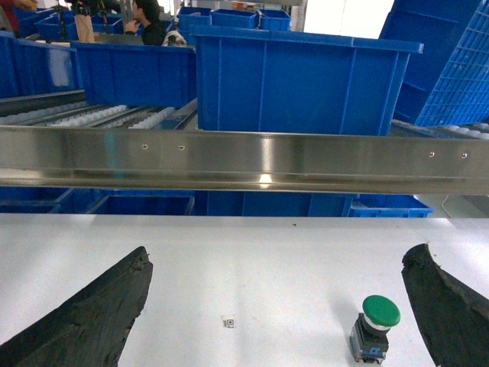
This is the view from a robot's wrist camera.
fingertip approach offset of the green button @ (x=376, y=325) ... 4.9 inches
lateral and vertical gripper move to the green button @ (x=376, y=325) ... 4.8 inches right; 8.1 inches down
